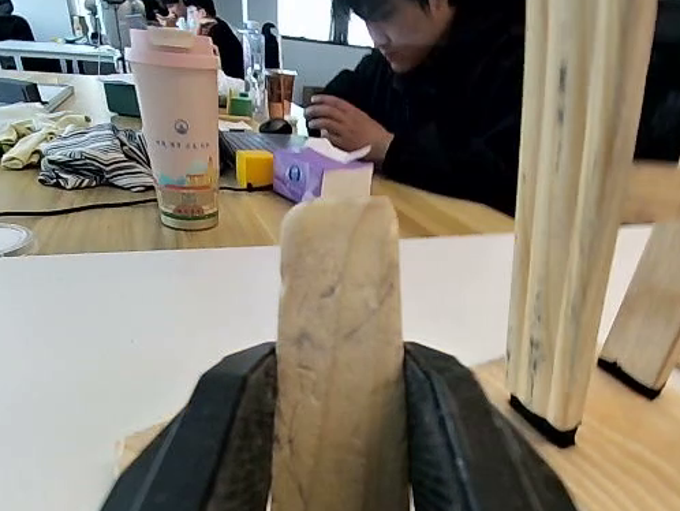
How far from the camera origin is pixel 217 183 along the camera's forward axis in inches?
18.73

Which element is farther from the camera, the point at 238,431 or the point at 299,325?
the point at 299,325

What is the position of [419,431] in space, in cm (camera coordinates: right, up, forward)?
(1.5, -3.2, 7.2)

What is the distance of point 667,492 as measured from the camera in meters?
0.19

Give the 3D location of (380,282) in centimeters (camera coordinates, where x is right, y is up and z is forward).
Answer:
(0.9, -0.6, 8.8)

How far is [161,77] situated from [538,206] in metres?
0.37

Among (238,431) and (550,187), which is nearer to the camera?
(238,431)

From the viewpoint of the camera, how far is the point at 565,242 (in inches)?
6.71

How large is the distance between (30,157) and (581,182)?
0.65 m

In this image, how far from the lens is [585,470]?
19.7cm

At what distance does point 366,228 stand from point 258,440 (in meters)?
0.05

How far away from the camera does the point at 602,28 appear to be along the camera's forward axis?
0.14 meters

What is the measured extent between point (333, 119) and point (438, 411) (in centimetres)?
78.7

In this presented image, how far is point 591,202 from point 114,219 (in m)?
0.45

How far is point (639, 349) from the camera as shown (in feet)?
0.81

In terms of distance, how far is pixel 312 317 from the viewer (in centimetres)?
8.6

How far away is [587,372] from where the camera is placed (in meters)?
0.19

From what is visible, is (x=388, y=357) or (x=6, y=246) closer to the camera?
(x=388, y=357)

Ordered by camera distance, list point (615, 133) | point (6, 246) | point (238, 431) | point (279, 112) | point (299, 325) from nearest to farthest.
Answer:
point (238, 431)
point (299, 325)
point (615, 133)
point (6, 246)
point (279, 112)

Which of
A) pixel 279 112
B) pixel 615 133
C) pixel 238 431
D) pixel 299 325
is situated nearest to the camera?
pixel 238 431

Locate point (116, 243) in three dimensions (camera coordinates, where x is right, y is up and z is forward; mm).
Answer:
(-216, 11, 401)

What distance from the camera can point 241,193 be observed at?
0.59 metres

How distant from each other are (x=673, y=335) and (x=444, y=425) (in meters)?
0.24
